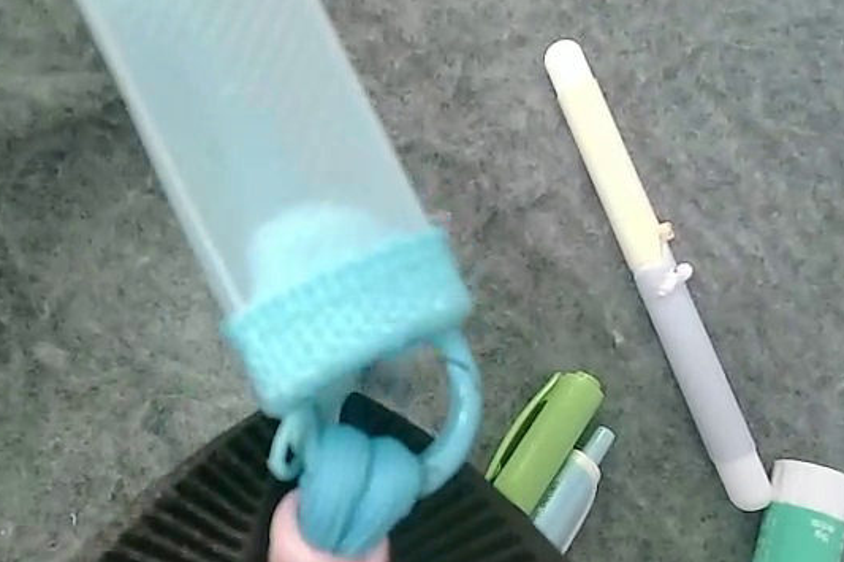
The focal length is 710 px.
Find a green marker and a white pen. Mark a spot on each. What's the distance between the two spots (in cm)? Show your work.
Green marker: pixel (548, 428), depth: about 18.7 cm
White pen: pixel (661, 277), depth: about 20.1 cm
Offset across the image: about 5.3 cm
Depth offset = 20.1 - 18.7 = 1.4 cm
Total distance = sqrt(offset across the image^2 + depth offset^2) = sqrt(5.3^2 + 1.4^2) = 5.5 cm
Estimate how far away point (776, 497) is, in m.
0.192
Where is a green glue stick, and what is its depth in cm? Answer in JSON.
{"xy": [802, 539], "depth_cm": 18.3}
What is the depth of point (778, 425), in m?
0.206
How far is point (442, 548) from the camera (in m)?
0.095
